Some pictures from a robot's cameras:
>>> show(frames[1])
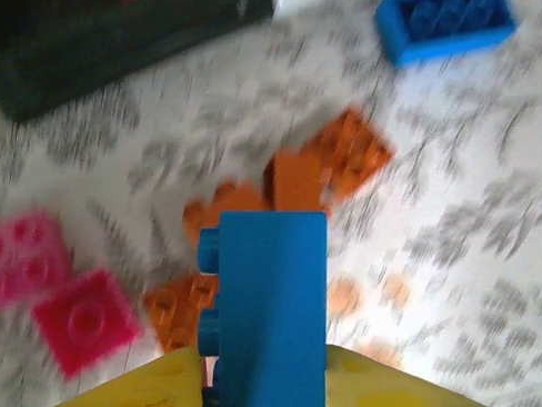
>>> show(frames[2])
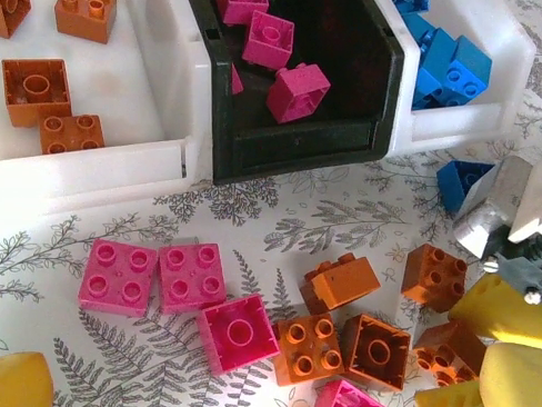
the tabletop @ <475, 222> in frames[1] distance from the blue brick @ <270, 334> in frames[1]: 17.6 cm
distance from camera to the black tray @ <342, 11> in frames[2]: 28.6 cm
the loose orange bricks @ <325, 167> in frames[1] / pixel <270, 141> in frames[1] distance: 3.6 cm
